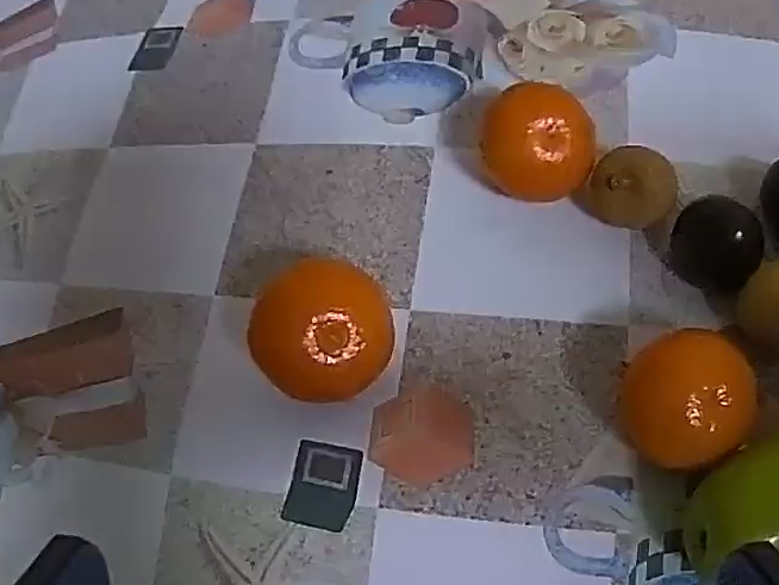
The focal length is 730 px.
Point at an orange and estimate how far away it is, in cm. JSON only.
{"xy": [323, 319], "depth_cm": 19.6}
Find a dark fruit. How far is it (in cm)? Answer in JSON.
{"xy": [714, 238], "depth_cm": 19.8}
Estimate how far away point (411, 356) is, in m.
0.221
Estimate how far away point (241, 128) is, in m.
0.266
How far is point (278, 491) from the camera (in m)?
0.210
